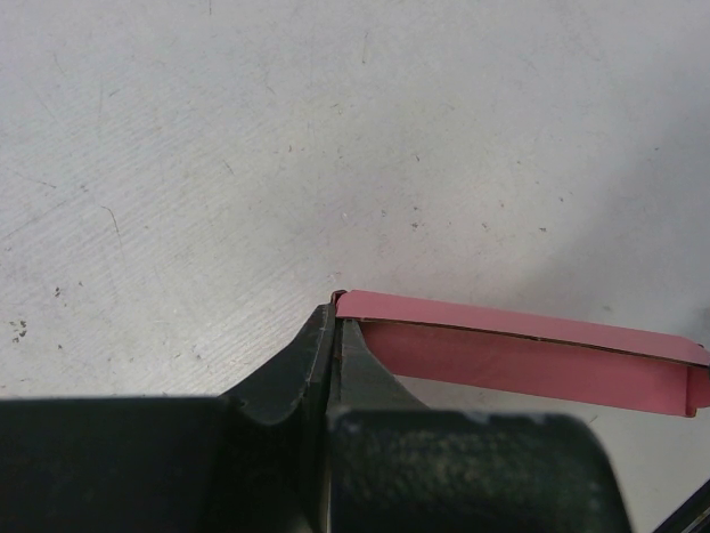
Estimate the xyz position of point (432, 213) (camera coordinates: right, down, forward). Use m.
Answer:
(0.042, -0.029, 0.245)

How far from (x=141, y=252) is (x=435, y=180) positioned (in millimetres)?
163

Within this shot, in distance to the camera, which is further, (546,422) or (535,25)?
(535,25)

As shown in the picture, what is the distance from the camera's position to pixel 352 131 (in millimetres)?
254

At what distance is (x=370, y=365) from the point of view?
0.096 metres

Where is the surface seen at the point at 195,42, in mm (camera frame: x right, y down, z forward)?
(-94, -132, 263)

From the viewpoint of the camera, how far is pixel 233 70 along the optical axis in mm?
260

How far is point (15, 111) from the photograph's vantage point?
0.819ft

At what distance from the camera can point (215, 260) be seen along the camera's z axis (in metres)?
0.236

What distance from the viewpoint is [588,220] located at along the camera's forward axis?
24.7 centimetres

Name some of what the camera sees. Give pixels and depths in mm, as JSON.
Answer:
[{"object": "box", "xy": [524, 353], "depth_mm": 145}]

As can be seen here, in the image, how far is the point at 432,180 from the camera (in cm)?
24.9

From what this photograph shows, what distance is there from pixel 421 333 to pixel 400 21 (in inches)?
8.32

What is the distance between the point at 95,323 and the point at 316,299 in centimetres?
11.4

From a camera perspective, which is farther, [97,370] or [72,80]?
[72,80]

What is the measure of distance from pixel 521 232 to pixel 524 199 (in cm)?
1.9

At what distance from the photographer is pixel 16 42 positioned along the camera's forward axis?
0.259 metres

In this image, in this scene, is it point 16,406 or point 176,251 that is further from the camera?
point 176,251
